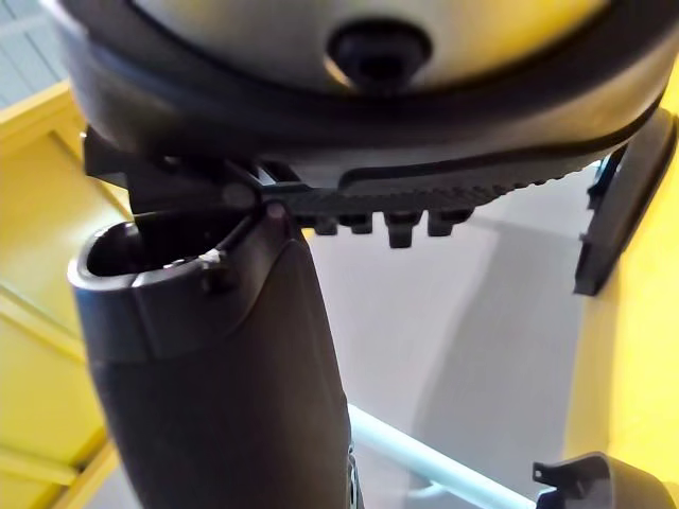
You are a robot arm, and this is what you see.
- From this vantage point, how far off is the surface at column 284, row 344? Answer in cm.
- The camera is 5.7 cm from the surface at column 284, row 344.
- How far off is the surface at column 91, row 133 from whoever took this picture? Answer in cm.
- Around 5.5 cm.
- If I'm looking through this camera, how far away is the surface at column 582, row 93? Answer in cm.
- 4.4 cm or so.
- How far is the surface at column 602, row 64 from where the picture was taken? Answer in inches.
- Depth: 1.7 in.
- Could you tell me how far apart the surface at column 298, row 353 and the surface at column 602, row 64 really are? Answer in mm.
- Around 65 mm.
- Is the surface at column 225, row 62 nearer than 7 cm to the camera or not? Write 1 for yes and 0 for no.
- 1
